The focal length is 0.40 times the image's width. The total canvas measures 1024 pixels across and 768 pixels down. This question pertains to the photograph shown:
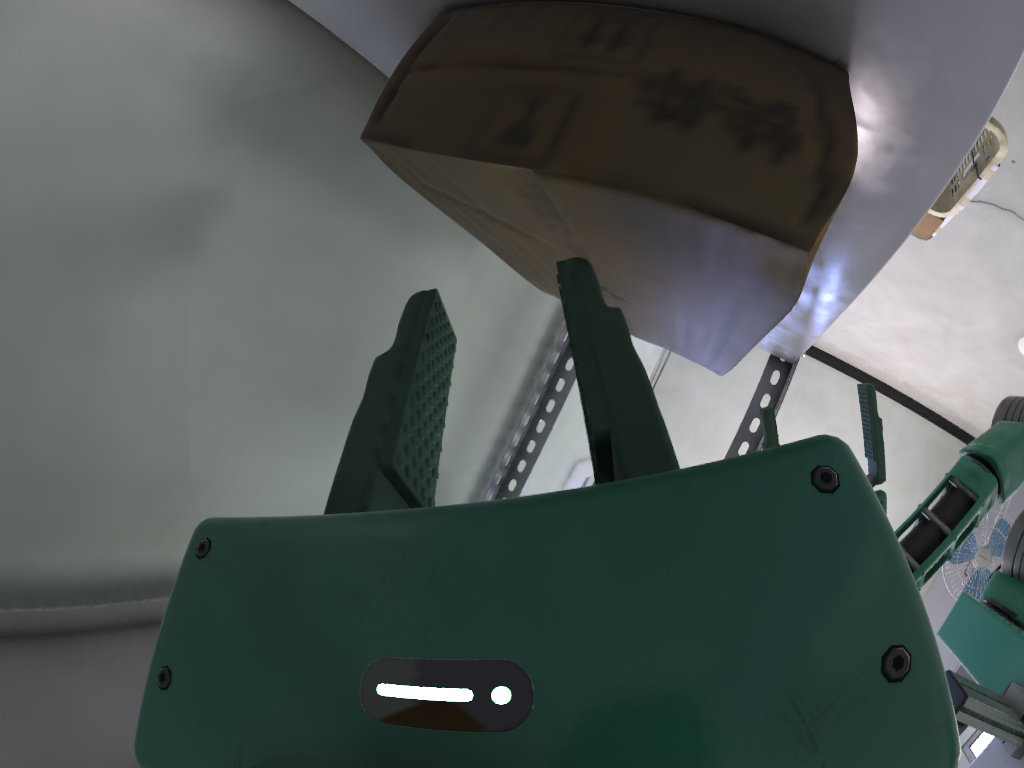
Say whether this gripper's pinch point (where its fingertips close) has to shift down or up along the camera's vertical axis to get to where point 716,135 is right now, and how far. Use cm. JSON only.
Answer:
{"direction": "up", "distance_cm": 3.0}

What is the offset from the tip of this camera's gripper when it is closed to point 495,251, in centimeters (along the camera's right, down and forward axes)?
(-0.8, -5.1, 11.6)

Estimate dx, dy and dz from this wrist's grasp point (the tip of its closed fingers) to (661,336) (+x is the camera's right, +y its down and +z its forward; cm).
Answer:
(11.1, 0.0, 14.2)

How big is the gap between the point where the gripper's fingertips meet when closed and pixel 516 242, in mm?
82

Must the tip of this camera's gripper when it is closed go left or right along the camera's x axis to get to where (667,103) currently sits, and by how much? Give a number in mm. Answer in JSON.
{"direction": "right", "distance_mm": 45}

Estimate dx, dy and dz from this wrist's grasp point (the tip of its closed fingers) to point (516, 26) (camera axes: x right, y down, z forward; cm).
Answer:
(0.5, -9.4, -3.2)

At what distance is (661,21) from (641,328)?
22.3 cm

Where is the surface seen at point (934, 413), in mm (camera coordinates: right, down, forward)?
(3665, 256, 2238)

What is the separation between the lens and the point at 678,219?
0.10m

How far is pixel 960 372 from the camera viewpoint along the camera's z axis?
147.7cm

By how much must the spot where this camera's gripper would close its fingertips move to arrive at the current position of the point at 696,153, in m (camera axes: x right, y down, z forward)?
(0.050, -0.024, -0.055)

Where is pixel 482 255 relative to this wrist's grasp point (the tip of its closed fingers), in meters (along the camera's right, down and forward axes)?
(-0.027, -0.095, 0.260)

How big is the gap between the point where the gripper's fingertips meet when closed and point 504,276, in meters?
0.32

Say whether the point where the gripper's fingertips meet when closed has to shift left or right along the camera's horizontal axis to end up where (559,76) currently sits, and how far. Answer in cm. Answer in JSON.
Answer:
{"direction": "right", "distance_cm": 1.8}

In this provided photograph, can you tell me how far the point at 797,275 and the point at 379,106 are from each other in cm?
16.3

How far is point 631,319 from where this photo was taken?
27.8 centimetres

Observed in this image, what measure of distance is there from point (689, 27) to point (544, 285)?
0.758 ft

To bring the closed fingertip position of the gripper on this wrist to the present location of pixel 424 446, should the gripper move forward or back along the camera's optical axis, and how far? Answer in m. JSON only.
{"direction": "back", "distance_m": 0.046}

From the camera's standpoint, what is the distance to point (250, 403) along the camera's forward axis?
0.26 meters

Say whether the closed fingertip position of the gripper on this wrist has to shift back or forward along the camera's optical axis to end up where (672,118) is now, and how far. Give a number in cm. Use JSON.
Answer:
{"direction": "back", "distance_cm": 5.3}
